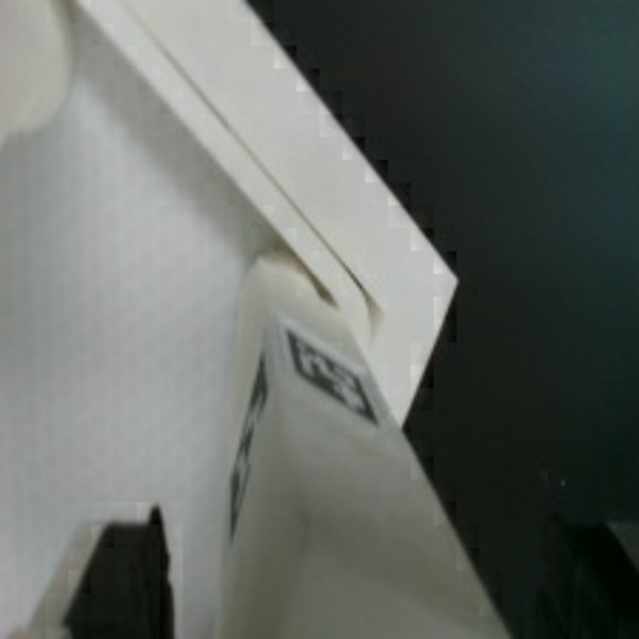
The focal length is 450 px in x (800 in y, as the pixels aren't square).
Q1. what is distance of the surface at (600,389) to the camera
Roughly is fine.
A1. 0.22 m

Q2. what is distance of the surface at (198,420) to the camera
Roughly is fine.
A2. 0.18 m

Q3. what is distance of the surface at (58,203) to the camera
Roughly is fine.
A3. 0.16 m

